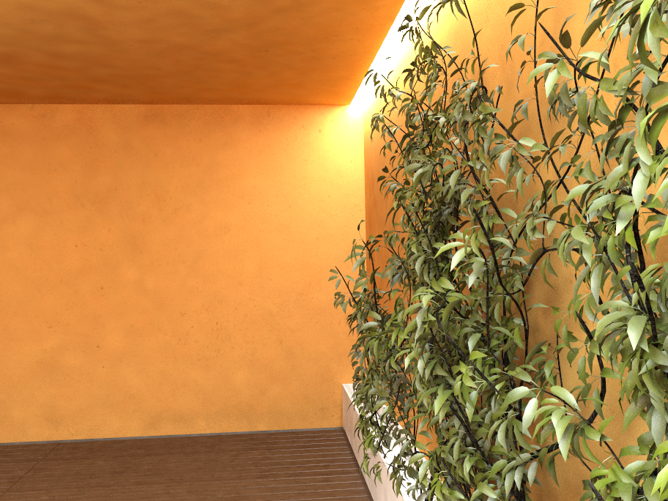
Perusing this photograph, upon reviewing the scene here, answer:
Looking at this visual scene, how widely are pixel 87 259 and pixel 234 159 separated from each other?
1.60 metres

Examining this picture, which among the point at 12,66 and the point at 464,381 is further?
the point at 12,66

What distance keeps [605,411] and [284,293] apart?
4.43 meters

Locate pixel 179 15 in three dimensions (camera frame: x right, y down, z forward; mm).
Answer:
(-883, -1342, 3706)

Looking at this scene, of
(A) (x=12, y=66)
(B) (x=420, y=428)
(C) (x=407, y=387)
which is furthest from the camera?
(A) (x=12, y=66)

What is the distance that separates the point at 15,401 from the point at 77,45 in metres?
3.30

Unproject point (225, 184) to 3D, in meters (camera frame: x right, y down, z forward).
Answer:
(-0.99, -0.61, 5.96)

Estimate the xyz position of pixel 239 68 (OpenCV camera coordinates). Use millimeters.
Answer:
(-700, -1344, 4797)

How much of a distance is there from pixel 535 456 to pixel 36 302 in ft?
17.0

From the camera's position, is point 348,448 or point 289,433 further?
point 289,433

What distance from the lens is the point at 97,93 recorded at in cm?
546

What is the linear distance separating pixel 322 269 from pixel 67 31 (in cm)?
299

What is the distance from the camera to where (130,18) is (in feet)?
12.3

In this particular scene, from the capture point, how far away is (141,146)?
589 centimetres

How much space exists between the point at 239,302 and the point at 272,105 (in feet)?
6.02

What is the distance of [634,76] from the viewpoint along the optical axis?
1120mm

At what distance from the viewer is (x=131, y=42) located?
4.16 meters

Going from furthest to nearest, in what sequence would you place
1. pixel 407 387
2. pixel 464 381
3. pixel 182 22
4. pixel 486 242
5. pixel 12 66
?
pixel 12 66
pixel 182 22
pixel 407 387
pixel 486 242
pixel 464 381

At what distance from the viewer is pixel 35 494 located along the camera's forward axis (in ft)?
14.6

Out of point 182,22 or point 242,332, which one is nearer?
point 182,22

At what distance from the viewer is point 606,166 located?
1.70 metres

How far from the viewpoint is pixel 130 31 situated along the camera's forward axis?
397 cm

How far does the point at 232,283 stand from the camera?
19.6ft
